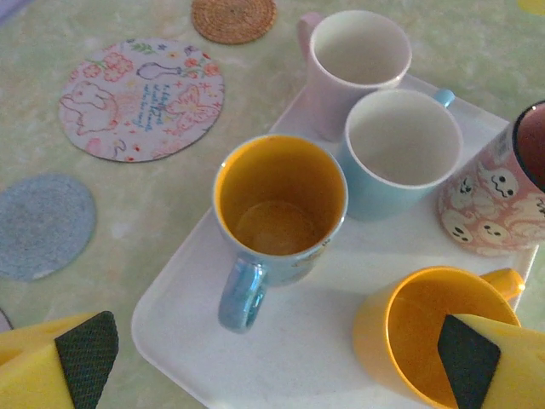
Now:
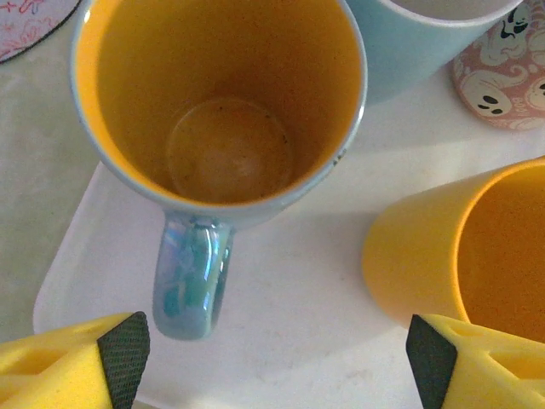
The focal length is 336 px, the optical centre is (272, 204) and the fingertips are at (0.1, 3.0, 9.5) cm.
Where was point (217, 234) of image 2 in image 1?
[261, 270]
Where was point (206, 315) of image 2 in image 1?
[244, 316]
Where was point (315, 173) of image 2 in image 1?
[316, 244]
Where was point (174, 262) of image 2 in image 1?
[237, 278]
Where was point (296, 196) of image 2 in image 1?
[306, 256]
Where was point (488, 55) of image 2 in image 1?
[454, 201]
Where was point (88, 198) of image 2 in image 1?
[184, 245]
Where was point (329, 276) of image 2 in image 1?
[327, 334]
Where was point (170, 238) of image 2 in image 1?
[238, 267]
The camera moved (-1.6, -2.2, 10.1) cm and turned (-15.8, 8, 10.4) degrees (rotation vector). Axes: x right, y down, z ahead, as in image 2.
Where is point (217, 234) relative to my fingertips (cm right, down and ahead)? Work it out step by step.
Same point in image 1: (261, 270)
Lens distortion: small
Without the rotation = (261, 270) rotated by (15.8, -8, -10.4) degrees = (218, 182)
Disparity in y = 182 - 234 = -52 px
Pixels from centre = 182 - 204 = -22 px
Depth = (focal length * move down - pixels from centre * move ahead) / disparity = (336 * (-2.2) - (-22) * 10.1) / (-52) = (-739.2 - (-222.2)) / (-52) = -517 / (-52) = 9.9 cm
Right of the camera = (x - centre x) * depth / focal length = (217 - 272) * 9.9 / 336 = -1.6 cm
Down from the camera = (y - centre y) * depth / focal length = (234 - 204) * 9.9 / 336 = 0.9 cm
From the fingertips = (right, down, depth) - fingertips = (-1.6, 0.9, 9.9) - (0.1, 3.0, 9.5) = (-1.7, -2.1, 0.4) cm
Would the fingertips close on that exact spot? maybe
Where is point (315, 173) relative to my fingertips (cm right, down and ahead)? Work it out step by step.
Same point in image 1: (316, 244)
Lens distortion: small
Without the rotation = (316, 244) rotated by (15.8, -8, -10.4) degrees = (267, 147)
Disparity in x = 267 - 315 = -48 px
Pixels from centre = 267 - 272 = -5 px
Depth = (focal length * move right - pixels from centre * move ahead) / disparity = (336 * (-1.6) - (-5) * 10.1) / (-48) = (-537.6 - (-50.5)) / (-48) = -487.1 / (-48) = 10.1 cm
Right of the camera = (x - centre x) * depth / focal length = (315 - 272) * 10.1 / 336 = 1.3 cm
Down from the camera = (y - centre y) * depth / focal length = (173 - 204) * 10.1 / 336 = -0.9 cm
From the fingertips = (right, down, depth) - fingertips = (1.3, -0.9, 10.1) - (0.1, 3.0, 9.5) = (1.2, -3.9, 0.6) cm
Would the fingertips close on that exact spot? no
